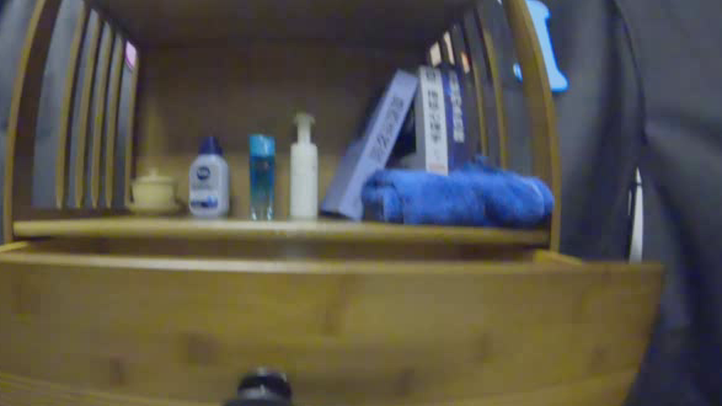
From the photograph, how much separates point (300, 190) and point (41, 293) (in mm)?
525

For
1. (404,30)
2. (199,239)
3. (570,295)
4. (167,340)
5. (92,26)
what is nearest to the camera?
(167,340)

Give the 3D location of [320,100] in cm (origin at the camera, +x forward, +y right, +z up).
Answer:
(70.4, -6.5, 21.3)

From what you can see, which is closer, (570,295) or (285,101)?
(570,295)

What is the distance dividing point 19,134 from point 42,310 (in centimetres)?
31.5

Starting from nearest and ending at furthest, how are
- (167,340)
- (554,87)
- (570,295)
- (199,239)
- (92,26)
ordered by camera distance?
(167,340), (570,295), (199,239), (92,26), (554,87)

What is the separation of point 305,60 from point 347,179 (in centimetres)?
30.0

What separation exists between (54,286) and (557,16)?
118.4 cm

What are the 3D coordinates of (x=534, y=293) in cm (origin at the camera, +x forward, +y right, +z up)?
(16.6, 8.0, -4.2)

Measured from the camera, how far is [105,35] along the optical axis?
514 mm

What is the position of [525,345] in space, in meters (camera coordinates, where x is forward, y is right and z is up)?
(0.163, 0.079, -0.069)

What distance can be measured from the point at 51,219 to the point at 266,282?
338mm

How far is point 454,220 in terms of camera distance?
384mm

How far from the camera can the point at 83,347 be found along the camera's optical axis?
0.127 meters

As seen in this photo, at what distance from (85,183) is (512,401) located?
0.550 meters

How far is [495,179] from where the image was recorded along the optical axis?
391 mm

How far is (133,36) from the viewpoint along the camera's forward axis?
581 millimetres

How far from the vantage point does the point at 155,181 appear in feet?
1.842

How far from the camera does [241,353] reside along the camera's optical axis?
143mm

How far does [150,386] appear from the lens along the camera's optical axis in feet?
0.437

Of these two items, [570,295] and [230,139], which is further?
[230,139]

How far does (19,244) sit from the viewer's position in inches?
10.52

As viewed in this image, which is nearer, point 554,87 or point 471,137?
point 471,137
